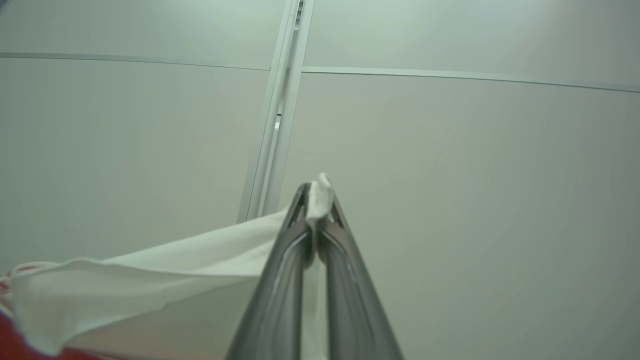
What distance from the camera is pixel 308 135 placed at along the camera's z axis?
572mm

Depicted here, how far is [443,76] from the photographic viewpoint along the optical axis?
56.5cm

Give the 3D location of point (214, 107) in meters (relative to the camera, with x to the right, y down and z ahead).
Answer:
(-0.263, -0.177, 0.623)

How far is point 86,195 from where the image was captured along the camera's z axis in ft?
1.896

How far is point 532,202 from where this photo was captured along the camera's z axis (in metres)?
0.478

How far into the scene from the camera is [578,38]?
530mm

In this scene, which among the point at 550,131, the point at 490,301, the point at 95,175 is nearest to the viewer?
the point at 490,301

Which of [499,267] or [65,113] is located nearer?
[499,267]

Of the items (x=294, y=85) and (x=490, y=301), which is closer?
(x=490, y=301)

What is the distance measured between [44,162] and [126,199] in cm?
28.1

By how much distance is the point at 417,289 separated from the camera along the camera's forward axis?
456 mm

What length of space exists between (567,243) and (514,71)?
38.1 centimetres

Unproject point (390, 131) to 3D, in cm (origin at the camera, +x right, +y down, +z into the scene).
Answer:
(16.2, -10.3, 55.1)

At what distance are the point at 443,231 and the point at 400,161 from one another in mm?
166

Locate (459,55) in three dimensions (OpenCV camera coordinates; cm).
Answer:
(33.3, -28.7, 56.6)

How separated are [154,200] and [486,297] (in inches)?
28.50

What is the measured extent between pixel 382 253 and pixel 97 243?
2.074 ft

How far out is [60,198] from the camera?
574 millimetres

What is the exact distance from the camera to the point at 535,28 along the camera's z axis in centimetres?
55.4

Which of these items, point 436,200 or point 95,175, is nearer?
point 436,200

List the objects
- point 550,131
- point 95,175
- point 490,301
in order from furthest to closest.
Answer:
point 95,175 > point 550,131 > point 490,301

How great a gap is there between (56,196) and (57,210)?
39 millimetres

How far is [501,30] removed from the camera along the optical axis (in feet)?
1.853
